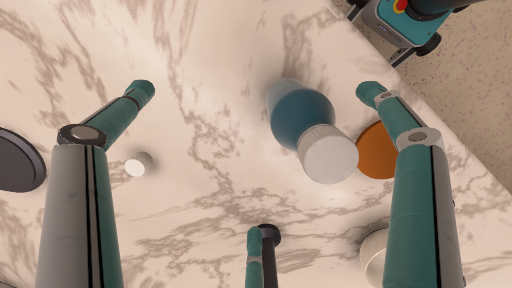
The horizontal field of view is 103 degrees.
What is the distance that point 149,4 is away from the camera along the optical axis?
234mm

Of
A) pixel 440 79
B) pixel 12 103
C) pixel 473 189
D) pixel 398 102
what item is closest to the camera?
pixel 398 102

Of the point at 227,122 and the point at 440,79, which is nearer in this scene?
the point at 227,122

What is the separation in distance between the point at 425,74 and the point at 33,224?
1612mm

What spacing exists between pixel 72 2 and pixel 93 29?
0.102 ft

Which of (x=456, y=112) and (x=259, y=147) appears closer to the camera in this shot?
(x=259, y=147)

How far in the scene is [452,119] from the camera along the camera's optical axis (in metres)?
1.227

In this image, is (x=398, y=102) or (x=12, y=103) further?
(x=12, y=103)

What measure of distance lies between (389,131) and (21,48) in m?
0.398

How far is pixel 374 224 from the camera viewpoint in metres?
0.360

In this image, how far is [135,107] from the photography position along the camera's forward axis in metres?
0.117

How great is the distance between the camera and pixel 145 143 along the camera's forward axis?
0.986 ft

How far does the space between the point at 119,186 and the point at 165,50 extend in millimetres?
225

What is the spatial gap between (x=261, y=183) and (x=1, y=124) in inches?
14.92

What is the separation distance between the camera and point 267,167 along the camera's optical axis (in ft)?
1.037

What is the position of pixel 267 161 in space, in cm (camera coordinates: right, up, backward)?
(1.7, -2.7, -31.2)

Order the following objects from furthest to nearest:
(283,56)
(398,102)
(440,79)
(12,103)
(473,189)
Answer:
(440,79)
(473,189)
(12,103)
(283,56)
(398,102)

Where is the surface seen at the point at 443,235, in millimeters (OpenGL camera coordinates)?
(45, -22, -49)

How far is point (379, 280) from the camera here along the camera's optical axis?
0.353m

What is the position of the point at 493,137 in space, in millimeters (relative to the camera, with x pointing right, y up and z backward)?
(1467, 40, -1272)

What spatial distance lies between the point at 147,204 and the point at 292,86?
1.004 ft

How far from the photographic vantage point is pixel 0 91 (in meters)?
0.272

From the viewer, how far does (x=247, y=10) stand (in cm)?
23.6
